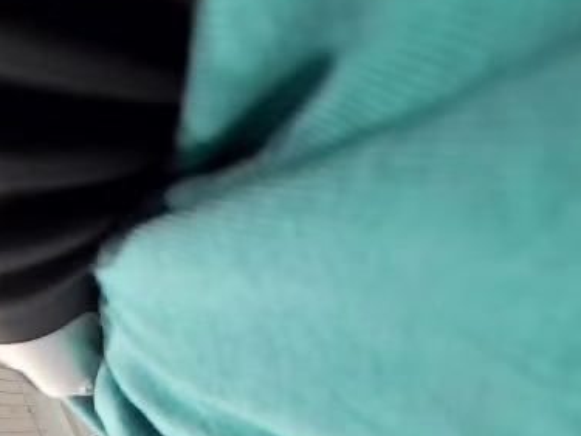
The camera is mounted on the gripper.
the cloth at pixel (x=496, y=216) distance to camera	50 mm.
the surface at (x=332, y=67) / the cloth at pixel (x=496, y=216) distance	24 mm.
the surface at (x=332, y=67) distance to camera	54 mm.
camera depth of the surface at (x=498, y=411)	53 mm.
the surface at (x=341, y=245) z-depth	56 mm.
the surface at (x=225, y=273) camera distance	61 mm.
